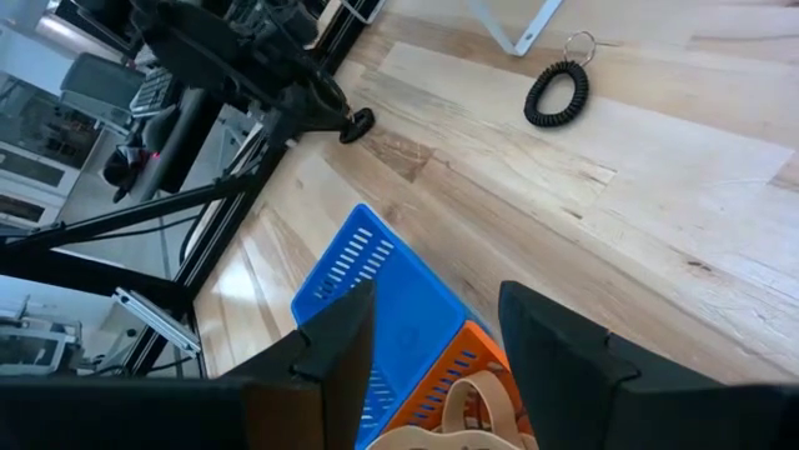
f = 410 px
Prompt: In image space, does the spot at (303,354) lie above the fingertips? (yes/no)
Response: No.

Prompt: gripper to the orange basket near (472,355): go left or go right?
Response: Going by the photo, right.

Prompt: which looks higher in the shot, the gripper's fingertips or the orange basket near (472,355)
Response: The gripper's fingertips are higher in the shot.

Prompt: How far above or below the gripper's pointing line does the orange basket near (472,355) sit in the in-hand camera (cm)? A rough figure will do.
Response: Move 10 centimeters down.

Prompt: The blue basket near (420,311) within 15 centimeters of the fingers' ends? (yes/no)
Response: No.

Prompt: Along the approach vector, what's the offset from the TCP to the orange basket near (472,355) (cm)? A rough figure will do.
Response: The orange basket near (472,355): 11 centimeters.

